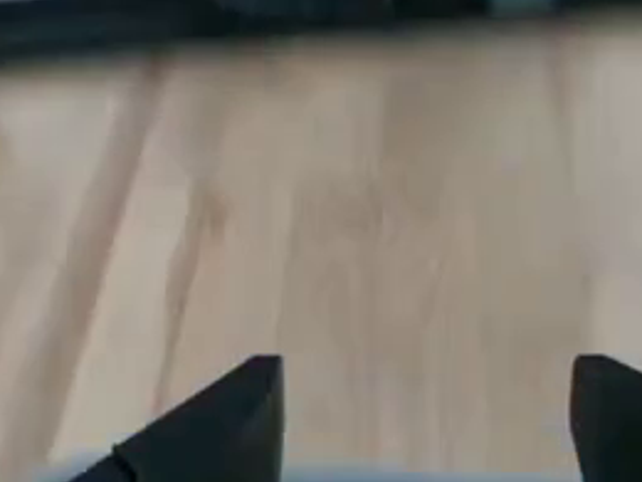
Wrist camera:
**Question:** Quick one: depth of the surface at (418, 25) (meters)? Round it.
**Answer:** about 0.50 m

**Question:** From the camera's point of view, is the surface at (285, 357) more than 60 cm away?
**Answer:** no

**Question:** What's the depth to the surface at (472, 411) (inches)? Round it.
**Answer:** about 13 in

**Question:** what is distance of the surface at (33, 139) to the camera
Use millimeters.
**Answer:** about 485 mm

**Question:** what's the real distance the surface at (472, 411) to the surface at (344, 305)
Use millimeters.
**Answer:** about 78 mm

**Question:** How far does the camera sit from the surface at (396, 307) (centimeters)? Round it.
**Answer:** about 36 cm

